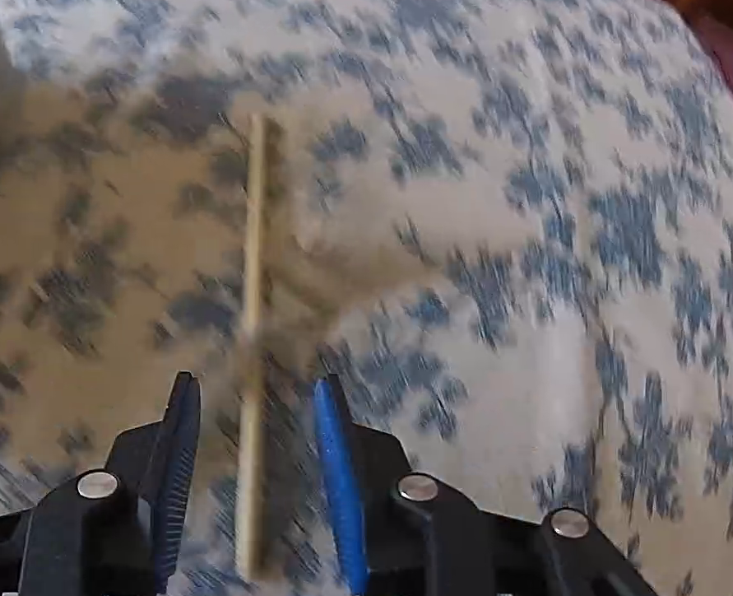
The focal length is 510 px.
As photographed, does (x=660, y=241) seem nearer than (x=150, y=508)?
No

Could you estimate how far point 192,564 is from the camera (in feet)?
0.42

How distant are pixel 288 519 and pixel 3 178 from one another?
194mm

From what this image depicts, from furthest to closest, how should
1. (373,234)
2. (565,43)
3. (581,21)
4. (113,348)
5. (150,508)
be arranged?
(581,21) → (565,43) → (373,234) → (113,348) → (150,508)

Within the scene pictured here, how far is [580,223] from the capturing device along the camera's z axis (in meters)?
0.23

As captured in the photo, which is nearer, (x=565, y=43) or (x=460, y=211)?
(x=460, y=211)

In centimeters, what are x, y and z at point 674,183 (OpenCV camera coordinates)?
(19.7, -6.5, 26.9)

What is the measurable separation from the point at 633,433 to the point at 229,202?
0.19m

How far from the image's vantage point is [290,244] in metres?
0.19

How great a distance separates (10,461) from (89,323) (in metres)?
0.06

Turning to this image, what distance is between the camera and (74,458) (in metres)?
0.14

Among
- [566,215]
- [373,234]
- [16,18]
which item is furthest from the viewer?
[16,18]

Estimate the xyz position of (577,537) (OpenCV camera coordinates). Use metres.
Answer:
(0.036, 0.038, 0.071)

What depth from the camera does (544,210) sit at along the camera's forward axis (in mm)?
230

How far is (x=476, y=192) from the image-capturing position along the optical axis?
0.747 feet

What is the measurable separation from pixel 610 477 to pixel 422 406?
0.08m

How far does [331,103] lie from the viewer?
245mm

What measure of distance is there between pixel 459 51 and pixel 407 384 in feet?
0.74

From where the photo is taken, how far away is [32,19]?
26.0 centimetres

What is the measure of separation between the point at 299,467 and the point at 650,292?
0.587 feet

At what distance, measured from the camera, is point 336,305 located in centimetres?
18.3

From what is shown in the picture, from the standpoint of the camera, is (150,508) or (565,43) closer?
(150,508)

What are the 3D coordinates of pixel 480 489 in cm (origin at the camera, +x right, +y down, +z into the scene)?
(4.0, 6.3, 15.7)
